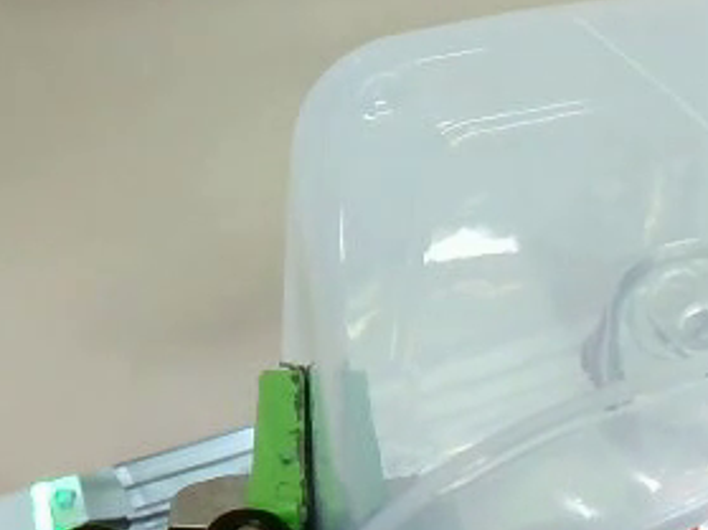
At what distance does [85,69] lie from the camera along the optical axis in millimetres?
316

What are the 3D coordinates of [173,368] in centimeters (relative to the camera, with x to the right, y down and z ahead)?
(-8.3, 4.9, 42.2)

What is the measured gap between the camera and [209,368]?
428mm

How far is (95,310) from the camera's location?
15.18 inches

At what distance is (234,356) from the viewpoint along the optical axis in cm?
42.8

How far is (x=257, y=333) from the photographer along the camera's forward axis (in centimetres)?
42.3

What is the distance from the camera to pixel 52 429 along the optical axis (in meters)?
0.423

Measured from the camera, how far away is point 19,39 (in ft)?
0.984

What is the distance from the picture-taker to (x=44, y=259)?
1.185 feet

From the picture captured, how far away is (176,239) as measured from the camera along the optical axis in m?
0.376
